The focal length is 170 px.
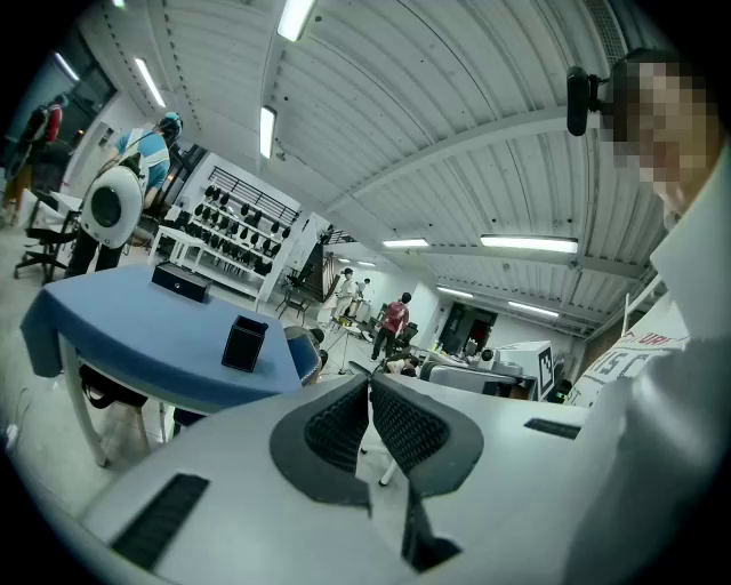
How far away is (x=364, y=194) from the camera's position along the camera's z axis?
2.973 metres

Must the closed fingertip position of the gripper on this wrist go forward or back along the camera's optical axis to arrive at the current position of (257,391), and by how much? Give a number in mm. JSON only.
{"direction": "forward", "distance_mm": 238}

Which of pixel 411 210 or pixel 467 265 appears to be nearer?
pixel 411 210

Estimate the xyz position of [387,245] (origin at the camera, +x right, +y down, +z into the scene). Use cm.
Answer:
(47.7, -103.3, 378.9)

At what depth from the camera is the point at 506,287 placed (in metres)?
3.561

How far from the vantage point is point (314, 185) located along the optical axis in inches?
129.50

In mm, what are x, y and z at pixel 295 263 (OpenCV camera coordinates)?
(-2270, -881, 5237)

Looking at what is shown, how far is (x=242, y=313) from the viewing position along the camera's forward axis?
2.343ft

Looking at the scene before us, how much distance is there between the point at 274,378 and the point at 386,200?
3.150m

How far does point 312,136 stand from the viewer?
1928 mm

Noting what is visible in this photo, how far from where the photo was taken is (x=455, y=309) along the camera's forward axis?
15.134 feet

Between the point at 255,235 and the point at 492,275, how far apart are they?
5189 mm

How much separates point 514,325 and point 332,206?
218.05 inches

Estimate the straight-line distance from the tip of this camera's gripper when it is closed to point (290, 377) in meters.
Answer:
0.478

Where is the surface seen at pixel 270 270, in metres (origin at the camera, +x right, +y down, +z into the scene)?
(-2.036, -0.439, 3.362)

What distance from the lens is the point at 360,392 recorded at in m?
0.091

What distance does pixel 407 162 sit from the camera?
1.759m

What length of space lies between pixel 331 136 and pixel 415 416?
9.245 feet

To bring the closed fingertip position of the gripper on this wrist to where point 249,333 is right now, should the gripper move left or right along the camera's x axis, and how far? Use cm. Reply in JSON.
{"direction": "left", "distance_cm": 29.8}

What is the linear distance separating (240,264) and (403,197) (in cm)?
331.9

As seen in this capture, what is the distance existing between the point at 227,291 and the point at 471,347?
18.383ft

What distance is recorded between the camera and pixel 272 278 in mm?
3540

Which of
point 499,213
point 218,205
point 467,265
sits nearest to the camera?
point 499,213

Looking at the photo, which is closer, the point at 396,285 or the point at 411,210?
the point at 411,210

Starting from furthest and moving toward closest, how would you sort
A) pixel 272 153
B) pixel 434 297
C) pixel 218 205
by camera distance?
pixel 434 297, pixel 218 205, pixel 272 153

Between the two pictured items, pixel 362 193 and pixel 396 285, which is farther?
pixel 396 285

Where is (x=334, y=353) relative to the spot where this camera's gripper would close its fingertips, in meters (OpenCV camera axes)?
(-0.575, 1.044, 2.780)
